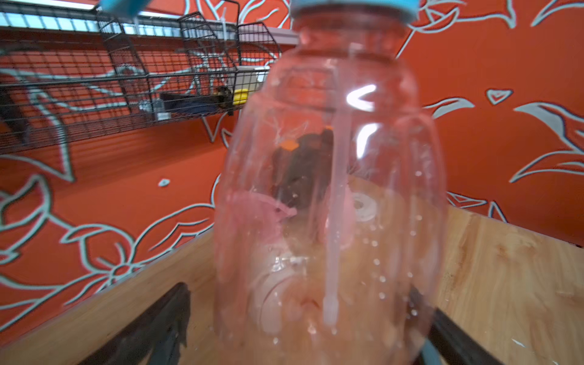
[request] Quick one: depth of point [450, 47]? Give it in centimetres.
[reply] 50.6 centimetres.
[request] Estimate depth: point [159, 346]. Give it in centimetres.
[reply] 8.0 centimetres.
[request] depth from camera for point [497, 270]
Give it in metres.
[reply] 0.367 metres.
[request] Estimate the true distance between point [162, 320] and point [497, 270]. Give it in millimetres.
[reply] 516 millimetres.
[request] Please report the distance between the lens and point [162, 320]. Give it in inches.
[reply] 3.1 inches.
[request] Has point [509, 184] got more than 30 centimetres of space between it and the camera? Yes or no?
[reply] Yes.
